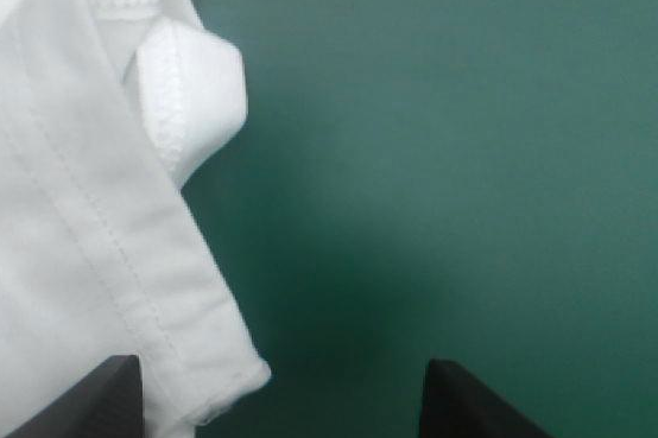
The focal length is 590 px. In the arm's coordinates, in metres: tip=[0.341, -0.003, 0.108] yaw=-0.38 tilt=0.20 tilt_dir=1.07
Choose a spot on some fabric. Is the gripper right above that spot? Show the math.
Fabric: at (55, 255)
Going straight down, the gripper lands at: (278, 352)
Offset right in the picture ≈ -0.045 m
Offset up in the picture ≈ 0.029 m
Picture right, in the arm's axes = (cos(yaw), sin(yaw)) = (cos(-0.38), sin(-0.38)) = (0.929, -0.371)
Picture up, in the arm's axes = (-sin(yaw), cos(yaw)) = (0.371, 0.929)
Move = offset right · picture right + offset up · picture up = -0.045 · (0.929, -0.371) + 0.029 · (0.371, 0.929) = (-0.031, 0.044) m
Goal = tip + move = (0.341, -0.003) + (-0.031, 0.044) = (0.310, 0.041) m
Distance to move = √((-0.031)² + 0.044²) = 0.054 m
Lined up (within 0.02 m)? 0.054 ≥ 0.02, so no
